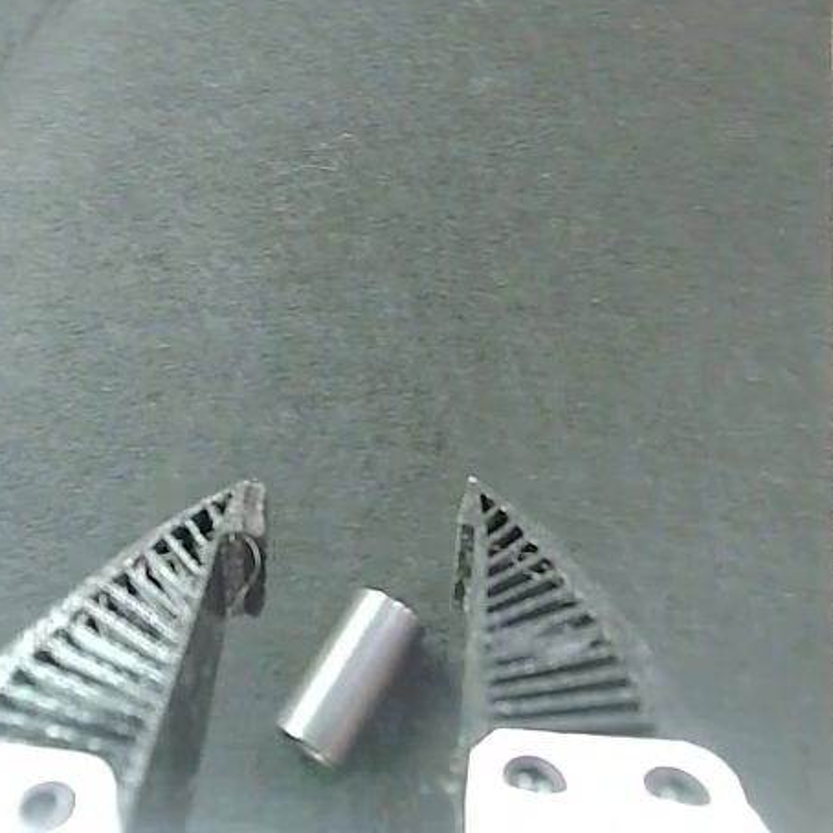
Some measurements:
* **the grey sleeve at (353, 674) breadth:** 15 millimeters
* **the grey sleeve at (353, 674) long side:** 34 millimeters
